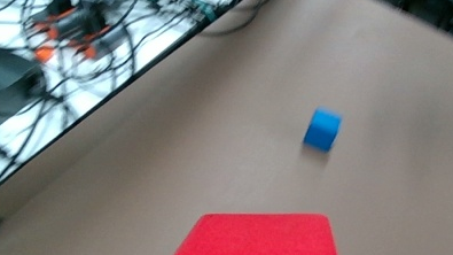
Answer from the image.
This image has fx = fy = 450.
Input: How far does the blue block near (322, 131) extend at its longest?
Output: 2.6 inches.
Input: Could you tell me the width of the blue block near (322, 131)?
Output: 1.9 inches.
